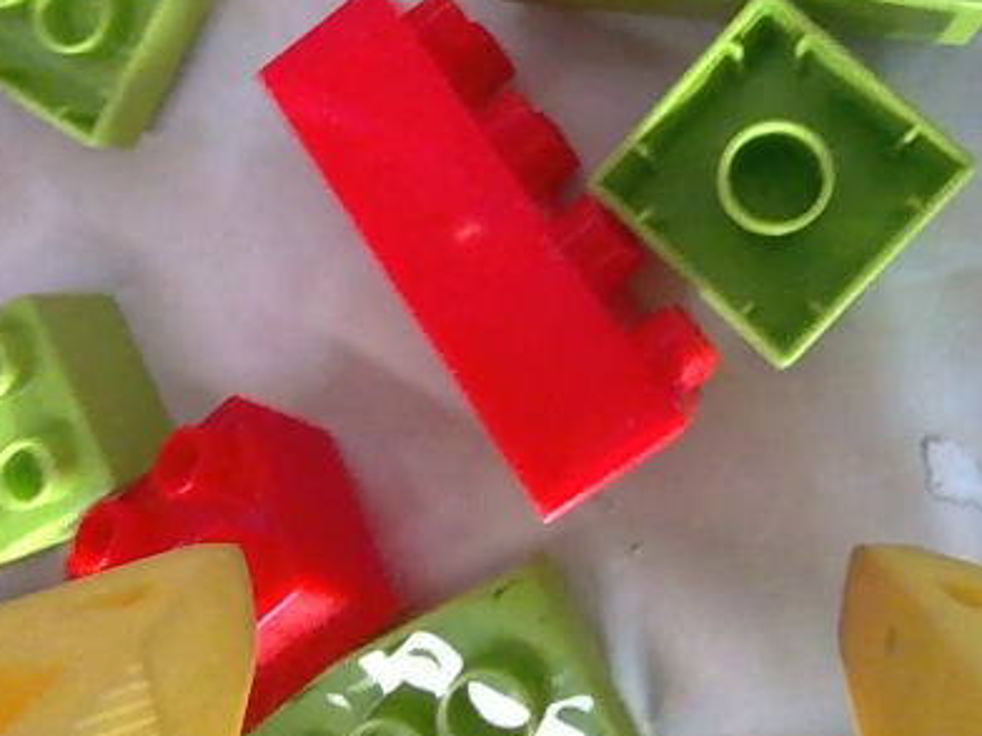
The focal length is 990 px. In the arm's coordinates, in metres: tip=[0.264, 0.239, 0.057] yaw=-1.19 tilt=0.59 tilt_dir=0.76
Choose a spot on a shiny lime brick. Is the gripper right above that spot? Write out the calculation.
Shiny lime brick: pixel (432, 727)
Going straight down, the gripper lands at: (626, 506)
Error right in the picture: about -0.024 m
Error up in the picture: about -0.028 m
Picture right, in the arm's axes = (cos(yaw), sin(yaw)) = (cos(-1.19), sin(-1.19)) = (0.372, -0.928)
Picture up, in the arm's axes = (-sin(yaw), cos(yaw)) = (0.928, 0.372)
Move = error right * picture right + error up * picture up = -0.024 * (0.372, -0.928) + (-0.028) * (0.928, 0.372) = (-0.035, 0.012) m
New position = tip + move = (0.264, 0.239) + (-0.035, 0.012) = (0.229, 0.251) m
Length of the move = sqrt((-0.035)^2 + 0.012^2) = 0.037 m
Lined up (within 0.02 m)? 0.037 >= 0.02, so no
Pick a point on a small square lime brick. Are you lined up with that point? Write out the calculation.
Small square lime brick: pixel (782, 176)
Going straight down, the gripper lands at: (626, 506)
Error right in the picture: about 0.022 m
Error up in the picture: about 0.043 m
Picture right, in the arm's axes = (cos(yaw), sin(yaw)) = (cos(-1.19), sin(-1.19)) = (0.372, -0.928)
Picture up, in the arm's axes = (-sin(yaw), cos(yaw)) = (0.928, 0.372)
Move = error right * picture right + error up * picture up = 0.022 * (0.372, -0.928) + 0.043 * (0.928, 0.372) = (0.048, -0.004) m
New position = tip + move = (0.264, 0.239) + (0.048, -0.004) = (0.312, 0.235) m
Length of the move = sqrt(0.048^2 + (-0.004)^2) = 0.048 m
Lined up (within 0.02 m)? 0.048 >= 0.02, so no
